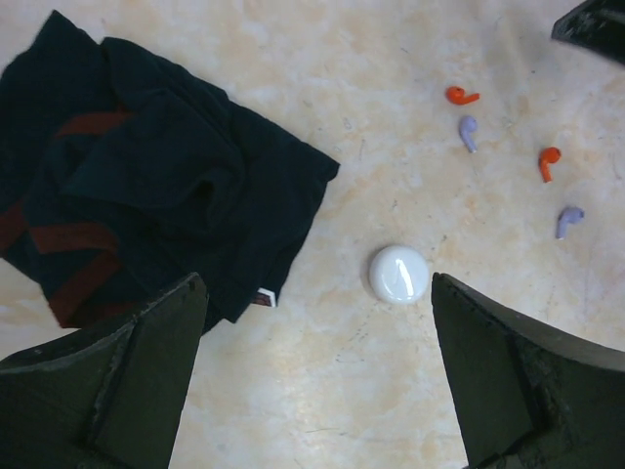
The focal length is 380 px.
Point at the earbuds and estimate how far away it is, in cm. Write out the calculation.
Location: (548, 161)
Opposite edges: (542, 175), (553, 147)
Span in the image = √((553 − 542)² + (175 − 147)²) = 30 px
Real span ≈ 2.7 cm
Distance from the camera = focal length × real span ÷ span in the image = 380 × 2.7 ÷ 30 = 34.2 cm
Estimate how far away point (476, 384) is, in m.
0.105
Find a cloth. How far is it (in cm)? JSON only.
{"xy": [145, 187], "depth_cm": 24.1}
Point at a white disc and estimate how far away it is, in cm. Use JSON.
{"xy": [399, 274], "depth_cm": 30.6}
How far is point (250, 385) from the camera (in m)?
0.300
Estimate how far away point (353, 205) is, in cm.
32.6
